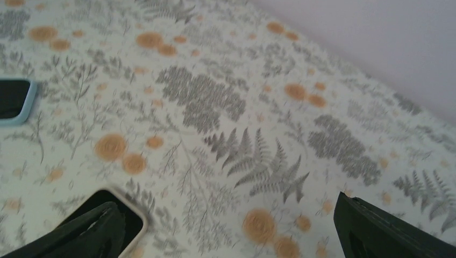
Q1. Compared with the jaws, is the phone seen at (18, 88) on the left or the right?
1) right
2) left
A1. 2

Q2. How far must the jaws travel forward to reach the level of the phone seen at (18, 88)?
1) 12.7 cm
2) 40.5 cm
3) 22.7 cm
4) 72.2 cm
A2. 3

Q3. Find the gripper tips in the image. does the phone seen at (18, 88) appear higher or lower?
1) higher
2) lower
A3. 1

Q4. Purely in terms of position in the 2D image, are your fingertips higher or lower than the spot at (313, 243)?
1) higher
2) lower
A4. 1

